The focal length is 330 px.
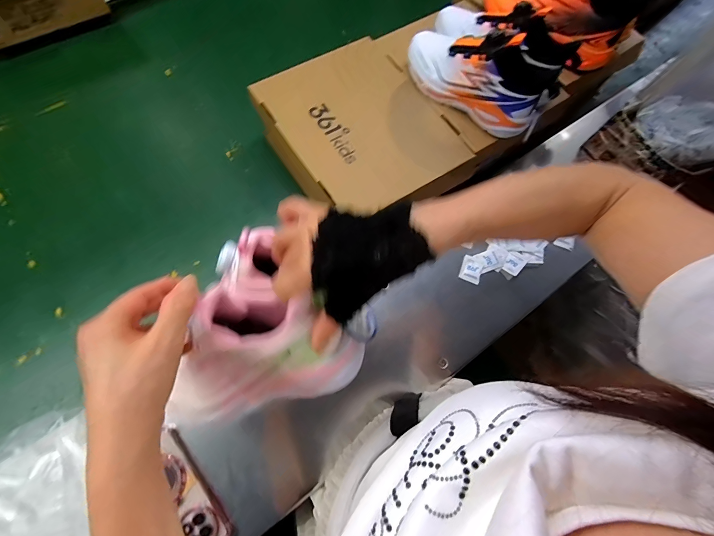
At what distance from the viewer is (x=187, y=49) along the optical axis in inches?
29.15

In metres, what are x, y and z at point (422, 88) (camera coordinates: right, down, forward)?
(0.116, -0.319, 0.594)

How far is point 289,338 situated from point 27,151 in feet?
2.25

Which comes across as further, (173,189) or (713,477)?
(173,189)

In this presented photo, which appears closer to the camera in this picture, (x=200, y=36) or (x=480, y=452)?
(x=480, y=452)

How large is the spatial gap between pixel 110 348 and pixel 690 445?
0.30 meters

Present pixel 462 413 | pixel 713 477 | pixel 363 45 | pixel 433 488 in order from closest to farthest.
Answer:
pixel 713 477 → pixel 433 488 → pixel 462 413 → pixel 363 45

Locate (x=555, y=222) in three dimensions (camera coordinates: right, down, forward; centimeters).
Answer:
(16.5, -3.8, 27.8)

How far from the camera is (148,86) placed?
2.298 feet

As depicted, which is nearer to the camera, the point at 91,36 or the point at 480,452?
the point at 480,452

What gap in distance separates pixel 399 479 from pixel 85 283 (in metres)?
0.59

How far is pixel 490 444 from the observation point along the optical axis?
18.1cm

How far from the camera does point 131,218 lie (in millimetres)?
596

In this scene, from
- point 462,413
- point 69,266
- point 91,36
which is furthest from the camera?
point 91,36

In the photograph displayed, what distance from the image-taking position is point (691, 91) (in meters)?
0.62

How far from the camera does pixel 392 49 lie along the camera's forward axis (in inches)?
24.54

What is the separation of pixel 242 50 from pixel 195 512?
872mm

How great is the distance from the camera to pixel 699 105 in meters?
0.61

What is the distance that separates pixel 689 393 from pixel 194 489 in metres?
0.51

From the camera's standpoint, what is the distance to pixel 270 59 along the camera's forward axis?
75.7cm

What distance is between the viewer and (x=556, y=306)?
778 mm

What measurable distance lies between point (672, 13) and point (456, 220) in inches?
50.68

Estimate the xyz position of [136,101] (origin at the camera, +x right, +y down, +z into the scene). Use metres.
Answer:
(-0.450, -0.340, 0.684)
